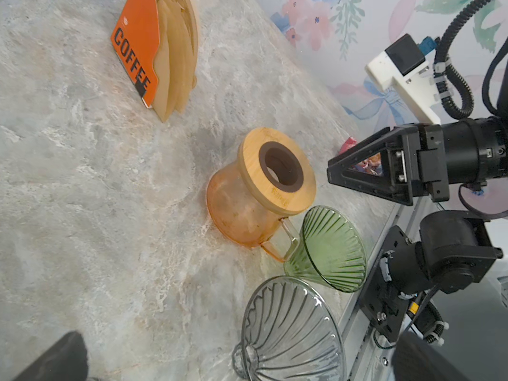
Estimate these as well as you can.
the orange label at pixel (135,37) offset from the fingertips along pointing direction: 0.371 m.
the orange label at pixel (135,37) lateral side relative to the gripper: Left.
